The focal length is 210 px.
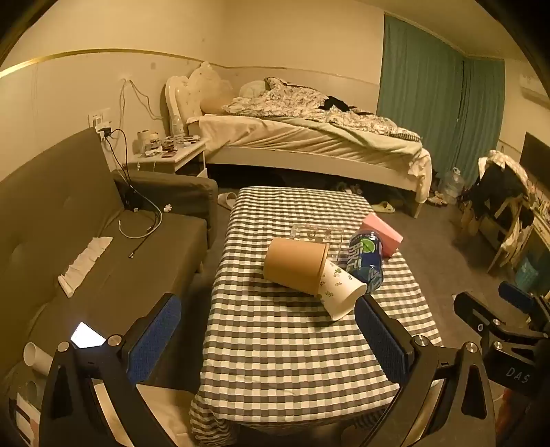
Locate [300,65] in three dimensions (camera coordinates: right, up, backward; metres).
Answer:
(0.439, 2.250, -2.115)

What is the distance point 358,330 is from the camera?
28.4 centimetres

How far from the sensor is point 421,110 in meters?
2.14

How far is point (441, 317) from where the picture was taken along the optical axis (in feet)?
2.62

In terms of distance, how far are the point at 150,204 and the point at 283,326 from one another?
851 mm

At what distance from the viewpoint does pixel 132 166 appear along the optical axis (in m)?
0.98

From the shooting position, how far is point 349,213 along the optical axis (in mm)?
548

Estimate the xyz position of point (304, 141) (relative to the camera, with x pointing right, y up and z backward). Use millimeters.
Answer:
(260, 650, -1363)

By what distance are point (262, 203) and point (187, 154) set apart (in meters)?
0.80

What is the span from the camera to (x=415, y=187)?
1.40 m

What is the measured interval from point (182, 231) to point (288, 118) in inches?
43.62

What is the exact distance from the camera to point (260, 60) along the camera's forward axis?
2128 mm

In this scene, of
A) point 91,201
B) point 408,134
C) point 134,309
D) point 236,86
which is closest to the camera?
point 134,309

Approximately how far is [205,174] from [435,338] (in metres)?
1.55

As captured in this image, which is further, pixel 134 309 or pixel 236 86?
pixel 236 86

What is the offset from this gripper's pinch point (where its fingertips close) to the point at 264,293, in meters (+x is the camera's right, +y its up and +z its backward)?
(-0.004, -0.060, -0.208)

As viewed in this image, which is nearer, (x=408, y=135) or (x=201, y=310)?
(x=201, y=310)

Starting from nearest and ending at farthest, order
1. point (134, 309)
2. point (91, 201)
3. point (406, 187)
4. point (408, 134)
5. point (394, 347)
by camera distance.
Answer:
1. point (394, 347)
2. point (134, 309)
3. point (91, 201)
4. point (408, 134)
5. point (406, 187)

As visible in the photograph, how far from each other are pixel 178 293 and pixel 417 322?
654 mm

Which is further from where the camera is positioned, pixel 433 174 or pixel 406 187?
pixel 433 174

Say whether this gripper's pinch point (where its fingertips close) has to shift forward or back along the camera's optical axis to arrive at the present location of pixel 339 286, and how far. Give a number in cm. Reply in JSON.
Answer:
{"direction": "forward", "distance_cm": 14.8}

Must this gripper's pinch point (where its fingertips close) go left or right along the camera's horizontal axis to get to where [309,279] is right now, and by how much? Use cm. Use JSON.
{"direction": "right", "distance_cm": 6.0}

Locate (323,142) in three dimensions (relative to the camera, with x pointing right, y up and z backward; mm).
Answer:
(391, 648, -1349)

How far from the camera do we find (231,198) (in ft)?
5.15

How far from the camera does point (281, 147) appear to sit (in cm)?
140.5

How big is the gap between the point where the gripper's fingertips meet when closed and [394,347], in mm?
84

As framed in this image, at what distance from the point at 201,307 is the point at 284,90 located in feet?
6.36
